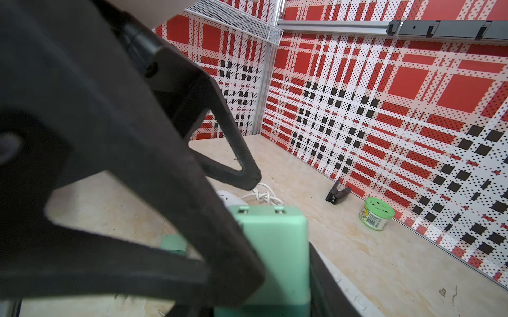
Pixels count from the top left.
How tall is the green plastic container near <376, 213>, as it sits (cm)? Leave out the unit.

5.2

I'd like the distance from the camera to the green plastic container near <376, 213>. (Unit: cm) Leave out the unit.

44.4

